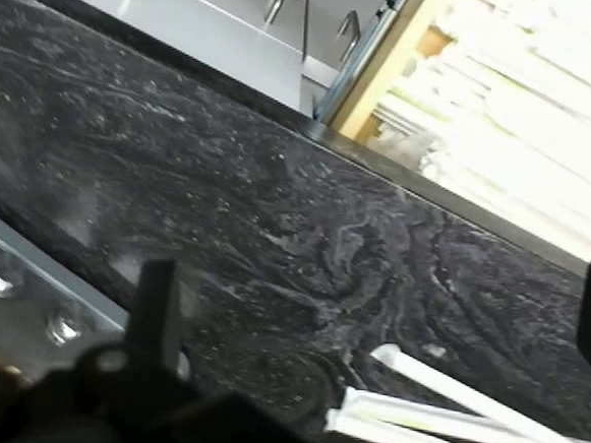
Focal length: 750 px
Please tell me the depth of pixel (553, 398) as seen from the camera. 60.1 cm
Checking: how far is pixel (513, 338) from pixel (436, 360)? 5.8 cm
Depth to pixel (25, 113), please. 47.7 cm
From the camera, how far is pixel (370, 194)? 50.9 cm
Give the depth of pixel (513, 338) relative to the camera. 57.3 cm
